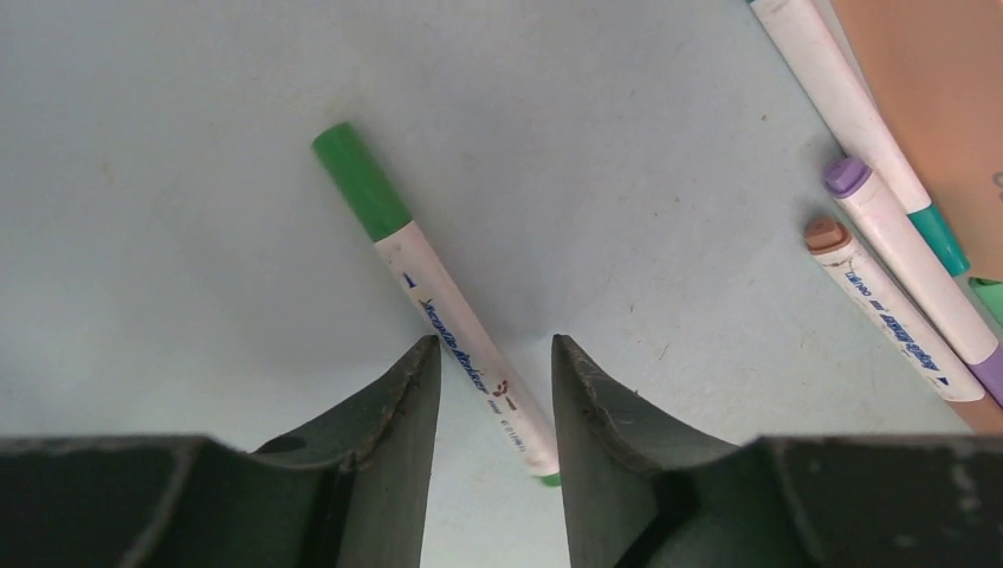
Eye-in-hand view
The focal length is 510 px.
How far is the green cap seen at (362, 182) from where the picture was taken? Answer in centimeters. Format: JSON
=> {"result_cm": 13}
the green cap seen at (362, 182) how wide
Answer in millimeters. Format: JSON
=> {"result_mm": 12}
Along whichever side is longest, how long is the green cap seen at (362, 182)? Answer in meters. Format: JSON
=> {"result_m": 0.03}
